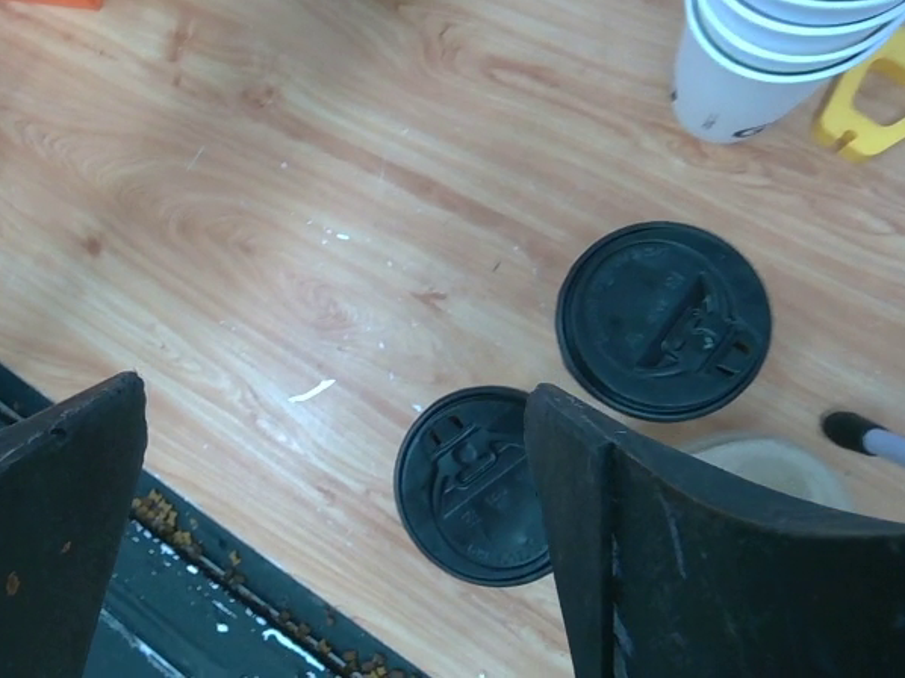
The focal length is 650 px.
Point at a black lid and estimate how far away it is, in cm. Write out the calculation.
Pixel: (662, 300)
Opposite edges: (569, 274), (758, 368)
Size in the image = √((758 − 569)² + (368 − 274)²) = 211 px
Physical size ≈ 8.5 cm
Depth = focal length × physical size / size in the image = 650 × 8.5 / 211 = 26.2 cm
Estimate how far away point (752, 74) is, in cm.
29.2
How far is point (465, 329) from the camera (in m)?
0.42
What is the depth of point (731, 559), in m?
0.06
